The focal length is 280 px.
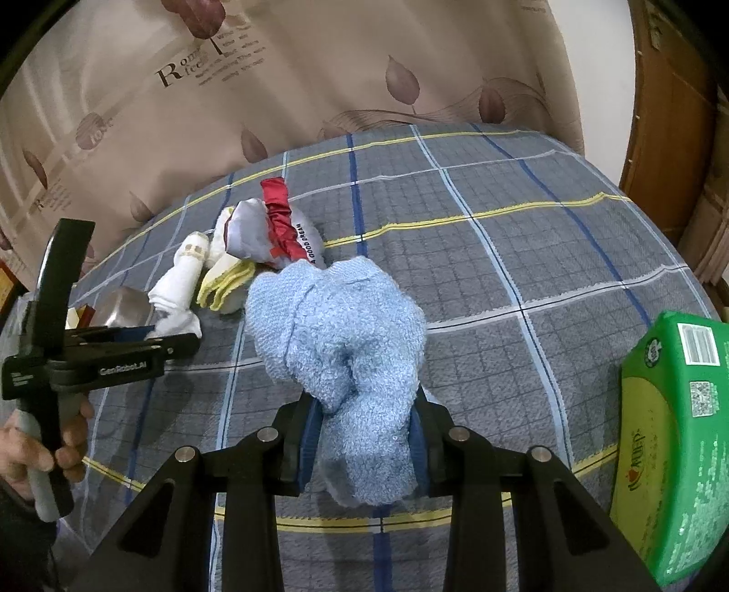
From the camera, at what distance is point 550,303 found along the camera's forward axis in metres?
0.160

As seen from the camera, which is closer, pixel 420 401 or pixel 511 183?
pixel 420 401

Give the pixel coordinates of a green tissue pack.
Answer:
[675, 437]

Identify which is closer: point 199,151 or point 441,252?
point 441,252

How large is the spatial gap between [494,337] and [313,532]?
152mm

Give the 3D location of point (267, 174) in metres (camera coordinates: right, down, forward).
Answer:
(-0.150, -0.211, 0.386)

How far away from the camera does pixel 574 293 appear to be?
15.9 cm

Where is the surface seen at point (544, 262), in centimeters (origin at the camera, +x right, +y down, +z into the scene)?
(14.0, -3.6, 18.2)

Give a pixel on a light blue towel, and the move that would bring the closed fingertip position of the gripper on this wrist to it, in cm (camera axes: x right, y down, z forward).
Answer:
(337,328), offset (-1.0, -3.0, -3.3)

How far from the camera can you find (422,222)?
0.241m

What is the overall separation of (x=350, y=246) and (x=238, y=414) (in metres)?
0.164

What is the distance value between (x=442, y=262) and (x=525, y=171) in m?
0.191

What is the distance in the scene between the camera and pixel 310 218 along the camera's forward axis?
28.6 centimetres

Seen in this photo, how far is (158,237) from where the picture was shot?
0.396 meters

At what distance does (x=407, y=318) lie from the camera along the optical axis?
0.360 ft

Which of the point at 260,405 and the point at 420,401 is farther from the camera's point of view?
the point at 260,405

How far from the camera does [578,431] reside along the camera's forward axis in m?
0.108

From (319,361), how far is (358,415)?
26 mm

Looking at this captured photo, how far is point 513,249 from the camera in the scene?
197 millimetres
